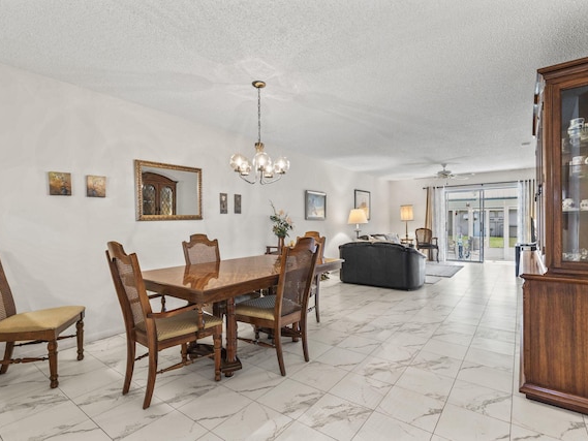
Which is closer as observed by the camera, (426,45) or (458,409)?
(458,409)

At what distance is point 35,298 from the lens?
2.89 meters

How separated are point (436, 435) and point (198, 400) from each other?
4.85ft

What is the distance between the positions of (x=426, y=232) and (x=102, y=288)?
7.74 m

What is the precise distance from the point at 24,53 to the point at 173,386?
281 centimetres

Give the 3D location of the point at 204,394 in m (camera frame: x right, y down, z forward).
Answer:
(-0.62, 1.20, 2.20)

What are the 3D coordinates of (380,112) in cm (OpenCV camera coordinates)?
(107, -132, 378)

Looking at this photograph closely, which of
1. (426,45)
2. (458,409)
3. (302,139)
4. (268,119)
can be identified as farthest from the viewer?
(302,139)

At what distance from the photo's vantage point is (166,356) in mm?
2817

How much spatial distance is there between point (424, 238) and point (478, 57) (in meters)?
6.73

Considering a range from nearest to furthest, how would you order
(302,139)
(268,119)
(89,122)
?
(89,122) → (268,119) → (302,139)

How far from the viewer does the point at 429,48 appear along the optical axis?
2.36 m

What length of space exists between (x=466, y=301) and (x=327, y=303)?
201cm

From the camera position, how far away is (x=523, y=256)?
272cm

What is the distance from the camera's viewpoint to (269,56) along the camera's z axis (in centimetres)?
249

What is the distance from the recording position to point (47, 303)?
2951 millimetres

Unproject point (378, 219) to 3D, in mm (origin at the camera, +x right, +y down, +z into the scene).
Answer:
(2588, -31, 9397)

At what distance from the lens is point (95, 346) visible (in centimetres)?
311

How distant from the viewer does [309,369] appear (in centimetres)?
251

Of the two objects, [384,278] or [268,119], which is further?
[384,278]

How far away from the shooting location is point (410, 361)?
256 cm

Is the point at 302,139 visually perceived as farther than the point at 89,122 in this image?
Yes

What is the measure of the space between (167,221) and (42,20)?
2223 mm
